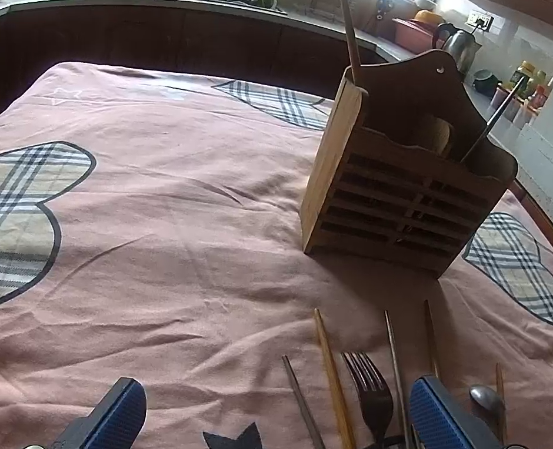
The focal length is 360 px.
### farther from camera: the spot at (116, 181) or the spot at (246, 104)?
the spot at (246, 104)

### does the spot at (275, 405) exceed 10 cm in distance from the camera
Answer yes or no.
yes

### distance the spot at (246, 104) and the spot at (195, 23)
about 89.1 cm

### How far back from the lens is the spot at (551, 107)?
about 80.8 cm

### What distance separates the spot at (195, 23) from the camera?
about 115.6 cm

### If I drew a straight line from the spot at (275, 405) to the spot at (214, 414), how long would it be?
about 3.6 cm

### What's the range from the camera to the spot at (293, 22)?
about 119.8 cm

